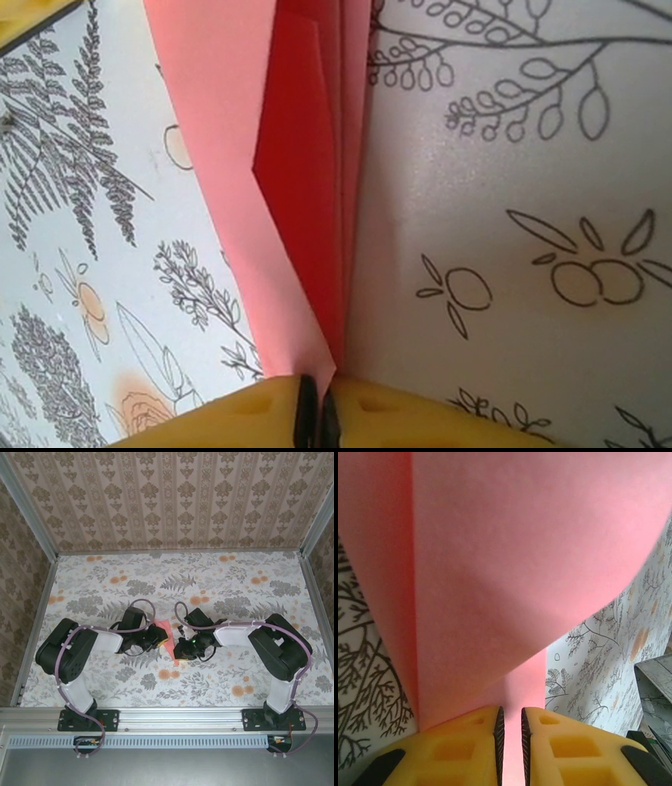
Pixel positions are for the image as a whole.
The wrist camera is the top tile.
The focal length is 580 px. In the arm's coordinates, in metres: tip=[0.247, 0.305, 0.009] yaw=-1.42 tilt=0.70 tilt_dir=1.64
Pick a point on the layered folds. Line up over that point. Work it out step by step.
Layered folds: at (308, 152)
Going straight down, the gripper lands at: (319, 399)
Error right in the picture ≈ 0.002 m
Error up in the picture ≈ 0.044 m
Picture right, in the arm's axes = (cos(yaw), sin(yaw)) = (cos(-1.42), sin(-1.42)) = (0.150, -0.989)
Picture up, in the arm's axes = (-sin(yaw), cos(yaw)) = (0.989, 0.150)
Move = error right × picture right + error up × picture up = 0.002 × (0.150, -0.989) + 0.044 × (0.989, 0.150) = (0.044, 0.005) m
Target = tip + move = (0.247, 0.305) + (0.044, 0.005) = (0.291, 0.310) m
Distance to move = √(0.044² + 0.005²) = 0.044 m
Already lined up (within 0.02 m)? 0.044 ≥ 0.02, so no
